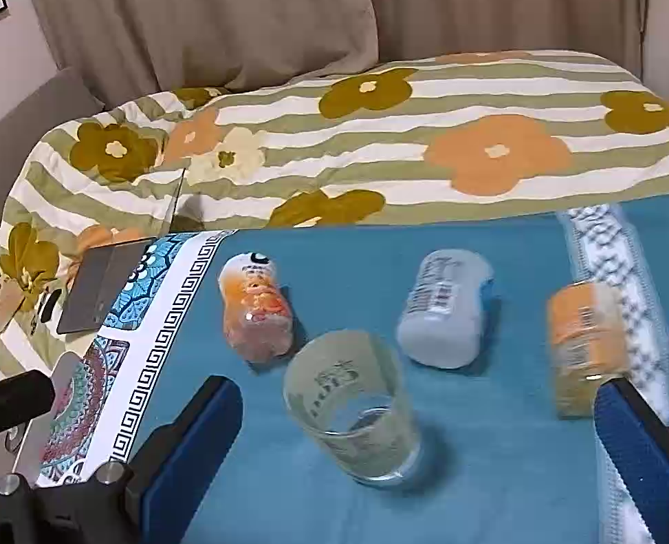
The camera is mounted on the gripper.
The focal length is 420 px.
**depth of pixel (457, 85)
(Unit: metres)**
0.986 metres

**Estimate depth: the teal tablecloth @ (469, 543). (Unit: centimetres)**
22.0 centimetres

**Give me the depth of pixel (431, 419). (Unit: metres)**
0.289 metres

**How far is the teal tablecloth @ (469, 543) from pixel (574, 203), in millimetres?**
595 millimetres

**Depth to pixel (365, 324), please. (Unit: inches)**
14.4 inches

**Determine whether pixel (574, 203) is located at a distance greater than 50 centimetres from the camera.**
yes

